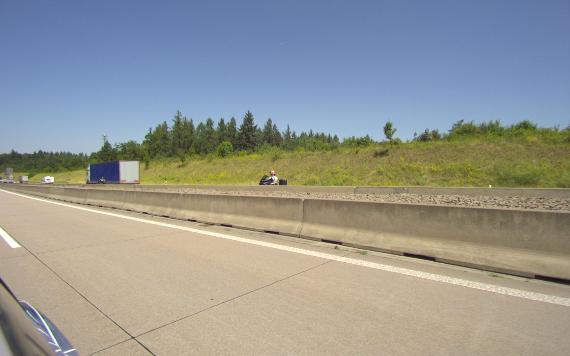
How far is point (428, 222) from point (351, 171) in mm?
29446

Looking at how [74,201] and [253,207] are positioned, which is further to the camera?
[74,201]

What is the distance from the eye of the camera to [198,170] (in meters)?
59.8

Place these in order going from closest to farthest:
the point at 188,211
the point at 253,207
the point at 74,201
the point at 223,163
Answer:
the point at 253,207
the point at 188,211
the point at 74,201
the point at 223,163

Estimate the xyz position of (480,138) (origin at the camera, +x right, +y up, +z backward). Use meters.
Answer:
(21.03, 3.91, -31.15)

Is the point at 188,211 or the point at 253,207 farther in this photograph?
the point at 188,211

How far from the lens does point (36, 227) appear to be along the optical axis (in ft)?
31.7

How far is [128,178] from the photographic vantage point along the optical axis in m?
39.4

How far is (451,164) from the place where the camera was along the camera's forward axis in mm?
27848

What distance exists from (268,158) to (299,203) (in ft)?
135

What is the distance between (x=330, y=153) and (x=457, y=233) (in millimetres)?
36064

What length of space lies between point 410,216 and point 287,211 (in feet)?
10.9

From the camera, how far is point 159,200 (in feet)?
42.5

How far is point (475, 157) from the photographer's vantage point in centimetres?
2780

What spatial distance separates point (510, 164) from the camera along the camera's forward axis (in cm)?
2515

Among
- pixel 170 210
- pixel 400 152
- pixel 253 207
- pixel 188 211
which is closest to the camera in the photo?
pixel 253 207

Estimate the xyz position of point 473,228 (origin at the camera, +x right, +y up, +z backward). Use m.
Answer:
(3.37, -0.88, -5.18)

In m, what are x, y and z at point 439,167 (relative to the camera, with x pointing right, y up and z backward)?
(15.31, 0.92, -28.55)

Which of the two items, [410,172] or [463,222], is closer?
[463,222]

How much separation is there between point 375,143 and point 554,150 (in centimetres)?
1904

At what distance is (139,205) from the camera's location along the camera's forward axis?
14.4m

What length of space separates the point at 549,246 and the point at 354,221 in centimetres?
330

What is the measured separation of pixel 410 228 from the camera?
590cm
